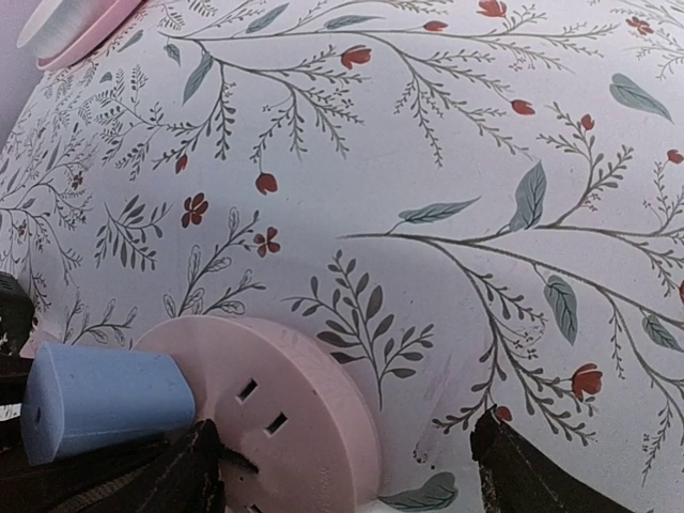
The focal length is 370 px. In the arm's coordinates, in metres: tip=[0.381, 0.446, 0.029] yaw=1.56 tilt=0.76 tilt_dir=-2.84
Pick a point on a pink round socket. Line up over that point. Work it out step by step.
Pink round socket: pixel (283, 405)
Going straight down, the gripper lands at: (348, 440)
Gap right in the picture ≈ -0.015 m
Gap up in the picture ≈ 0.011 m
Picture right, in the arm's axes = (cos(yaw), sin(yaw)) = (cos(1.56), sin(1.56)) = (0.011, 1.000)
Picture up, in the arm's axes = (-sin(yaw), cos(yaw)) = (-1.000, 0.011)
Move = gap right × picture right + gap up × picture up = -0.015 × (0.011, 1.000) + 0.011 × (-1.000, 0.011) = (-0.011, -0.015) m
Goal = tip + move = (0.381, 0.446) + (-0.011, -0.015) = (0.370, 0.431) m
Length of the move = √((-0.011)² + (-0.015)²) = 0.019 m
Lined up before moving (within 0.02 m)? 0.019 < 0.02, so yes
